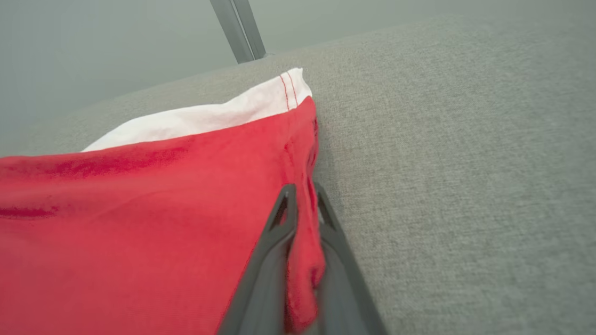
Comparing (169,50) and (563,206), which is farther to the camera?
(169,50)

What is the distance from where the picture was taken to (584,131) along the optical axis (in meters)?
0.128

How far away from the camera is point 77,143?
0.828 ft

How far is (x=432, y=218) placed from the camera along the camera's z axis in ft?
0.383

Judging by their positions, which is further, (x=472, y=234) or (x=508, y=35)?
(x=508, y=35)

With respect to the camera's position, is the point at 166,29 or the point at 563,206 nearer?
the point at 563,206

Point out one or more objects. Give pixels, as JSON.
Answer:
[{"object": "red hem", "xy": [300, 256]}]

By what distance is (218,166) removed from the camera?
149 millimetres

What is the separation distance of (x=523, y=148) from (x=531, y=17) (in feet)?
0.556

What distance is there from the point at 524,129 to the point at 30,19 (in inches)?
34.56

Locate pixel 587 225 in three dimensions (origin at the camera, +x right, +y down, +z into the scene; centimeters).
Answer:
(11.4, 2.3, 10.0)

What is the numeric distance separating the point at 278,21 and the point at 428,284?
1.952 feet

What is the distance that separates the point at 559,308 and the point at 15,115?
1146 mm

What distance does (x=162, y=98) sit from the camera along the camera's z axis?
0.281 meters

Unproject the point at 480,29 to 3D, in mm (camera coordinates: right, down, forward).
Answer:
(153, -117, 220)

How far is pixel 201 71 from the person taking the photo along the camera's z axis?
2.093 feet

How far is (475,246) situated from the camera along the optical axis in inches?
4.15

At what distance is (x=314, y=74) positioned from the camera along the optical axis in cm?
23.0
